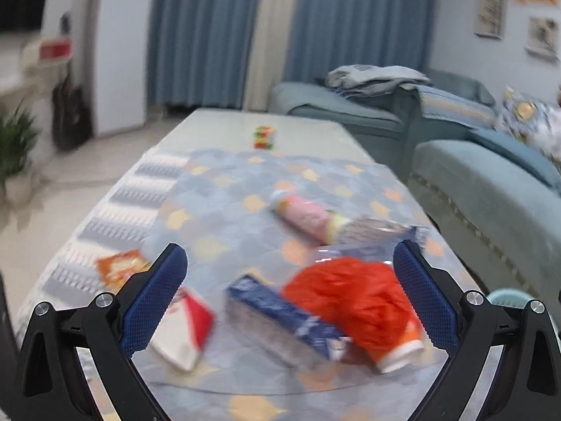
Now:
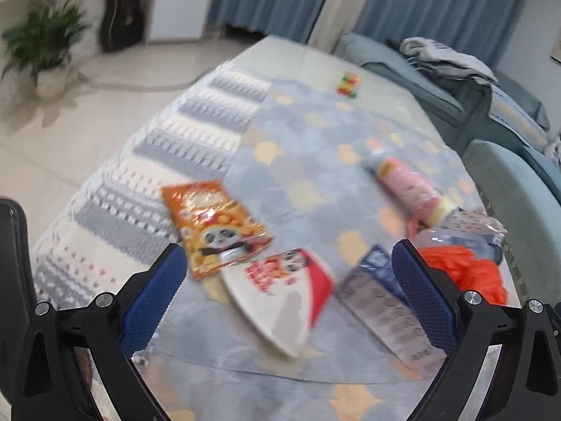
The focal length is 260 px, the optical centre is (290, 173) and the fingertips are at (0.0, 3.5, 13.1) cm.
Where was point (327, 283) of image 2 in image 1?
[206, 313]
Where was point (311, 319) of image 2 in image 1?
[195, 341]
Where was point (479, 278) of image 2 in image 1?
[365, 282]
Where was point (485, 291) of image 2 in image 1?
[372, 294]
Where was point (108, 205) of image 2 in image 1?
[63, 278]
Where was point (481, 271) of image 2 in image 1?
[367, 275]
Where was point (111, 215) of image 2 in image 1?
[66, 285]
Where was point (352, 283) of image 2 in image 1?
[229, 309]
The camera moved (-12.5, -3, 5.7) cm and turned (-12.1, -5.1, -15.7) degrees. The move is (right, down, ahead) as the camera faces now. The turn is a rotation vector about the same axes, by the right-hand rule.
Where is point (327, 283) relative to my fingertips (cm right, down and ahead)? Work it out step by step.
Same point in image 1: (206, 313)
Lens distortion: too large to triangulate
Depth by eye ≈ 20.2 cm
Right of the camera ≈ 3.1 cm
Down from the camera ≈ 9.2 cm
Offset = (right, down, depth) - fingertips = (3.1, 9.2, 20.2) - (0.0, 3.5, 13.1) = (3.1, 5.7, 7.1) cm
Would closing now pinch that exact spot? no
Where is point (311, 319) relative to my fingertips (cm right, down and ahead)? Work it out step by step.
Same point in image 1: (195, 341)
Lens distortion: too large to triangulate
Depth by eye ≈ 18.3 cm
Right of the camera ≈ 1.6 cm
Down from the camera ≈ 11.6 cm
Offset = (right, down, depth) - fingertips = (1.6, 11.6, 18.3) - (0.0, 3.5, 13.1) = (1.6, 8.1, 5.2) cm
Would closing now pinch that exact spot? no
